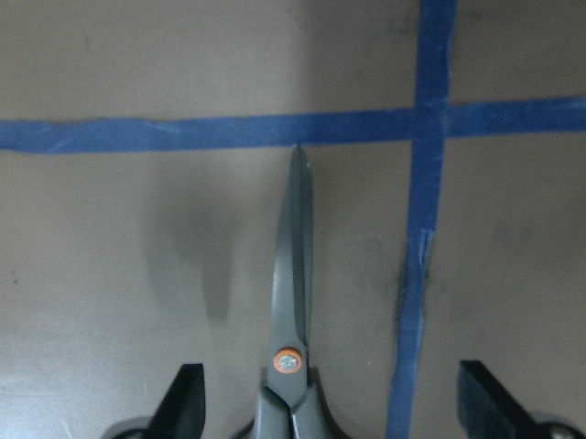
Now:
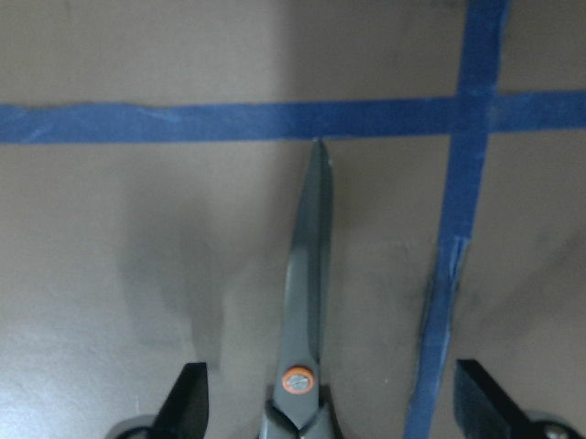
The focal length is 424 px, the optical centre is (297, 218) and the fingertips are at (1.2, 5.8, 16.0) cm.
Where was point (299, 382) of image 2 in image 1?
[288, 362]
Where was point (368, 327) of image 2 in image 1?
[349, 313]
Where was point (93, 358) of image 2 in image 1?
[106, 343]
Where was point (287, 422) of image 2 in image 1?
[279, 400]
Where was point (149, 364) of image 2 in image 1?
[156, 349]
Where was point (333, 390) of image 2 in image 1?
[321, 372]
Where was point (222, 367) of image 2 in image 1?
[220, 351]
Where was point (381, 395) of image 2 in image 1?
[364, 377]
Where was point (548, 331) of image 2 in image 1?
[512, 316]
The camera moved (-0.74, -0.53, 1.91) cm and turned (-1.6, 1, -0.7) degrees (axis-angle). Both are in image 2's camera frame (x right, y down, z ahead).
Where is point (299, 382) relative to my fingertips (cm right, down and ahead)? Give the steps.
Match in image 1: (288, 362)
Lens distortion: small
Corrected for the turn = (288, 362) rotated by (1.6, -1, 0.7) degrees = (279, 349)
Shift in y = 349 - 382 = -33 px
Pixels from centre = 349 - 218 = 131 px
Depth = (focal length * move down - pixels from centre * move ahead) / shift = (424 * (-0.53) - 131 * 1.91) / (-33) = (-224.72 - 250.21) / (-33) = -474.93 / (-33) = 14.4 cm
Right of the camera = (x - centre x) * depth / focal length = (299 - 297) * 14.4 / 424 = 0.1 cm
Down from the camera = (y - centre y) * depth / focal length = (382 - 218) * 14.4 / 424 = 5.6 cm
From the fingertips = (right, down, depth) - fingertips = (0.1, 5.6, 14.4) - (1.2, 5.8, 16.0) = (-1.1, -0.2, -1.6) cm
Is that point where the fingertips would close? yes
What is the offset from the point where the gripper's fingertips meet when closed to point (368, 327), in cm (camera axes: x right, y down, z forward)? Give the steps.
Match in image 1: (349, 313)
Lens distortion: small
Corrected for the turn = (349, 313) rotated by (1.6, -1, 0.7) degrees = (340, 301)
Shift in x = 340 - 368 = -28 px
Pixels from centre = 340 - 297 = 43 px
Depth = (focal length * move right - pixels from centre * move ahead) / shift = (424 * (-0.74) - 43 * 1.91) / (-28) = (-313.76 - 82.13) / (-28) = -395.89 / (-28) = 14.1 cm
Right of the camera = (x - centre x) * depth / focal length = (368 - 297) * 14.1 / 424 = 2.4 cm
Down from the camera = (y - centre y) * depth / focal length = (327 - 218) * 14.1 / 424 = 3.6 cm
From the fingertips = (right, down, depth) - fingertips = (2.4, 3.6, 14.1) - (1.2, 5.8, 16.0) = (1.2, -2.2, -1.9) cm
Is that point where the fingertips would close? no
